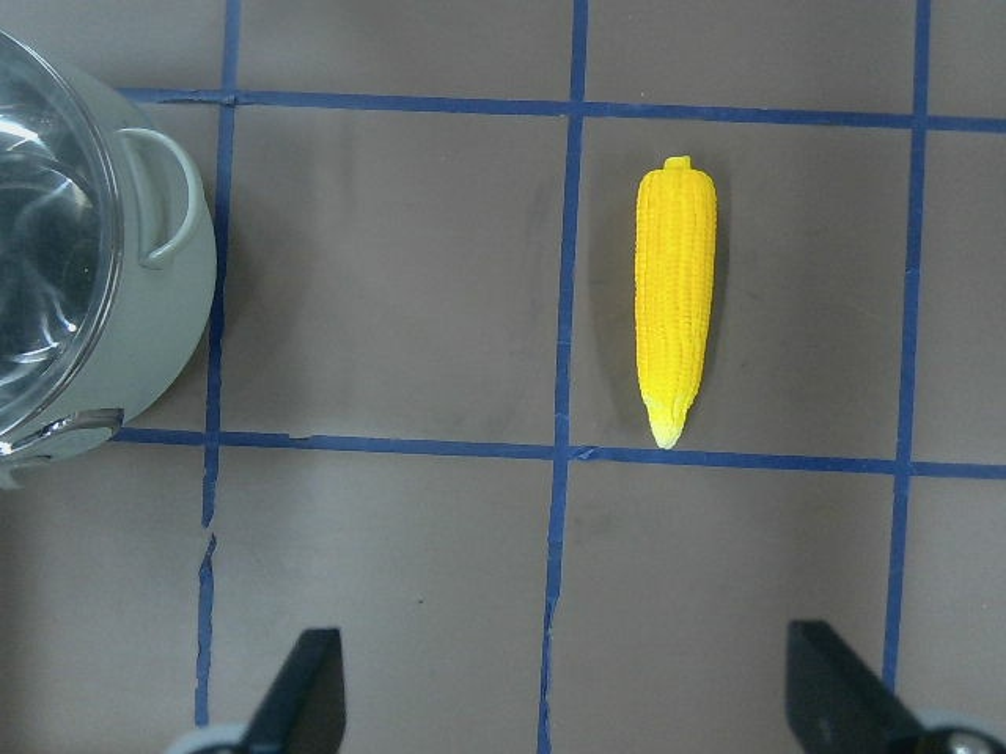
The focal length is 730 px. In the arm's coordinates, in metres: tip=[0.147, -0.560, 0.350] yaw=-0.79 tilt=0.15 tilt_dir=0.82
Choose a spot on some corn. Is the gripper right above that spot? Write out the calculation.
Corn: at (676, 204)
Going straight down, the gripper lands at: (532, 483)
Error right in the picture ~ 0.093 m
Error up in the picture ~ 0.179 m
Picture right, in the arm's axes = (cos(yaw), sin(yaw)) = (cos(-0.79), sin(-0.79)) = (0.704, -0.710)
Picture up, in the arm's axes = (-sin(yaw), cos(yaw)) = (0.710, 0.704)
Move = error right * picture right + error up * picture up = 0.093 * (0.704, -0.710) + 0.179 * (0.710, 0.704) = (0.193, 0.060) m
Goal = tip + move = (0.147, -0.560) + (0.193, 0.060) = (0.340, -0.500) m
Length of the move = sqrt(0.193**2 + 0.060**2) = 0.202 m
Lined up (within 0.02 m)? 0.202 >= 0.02, so no
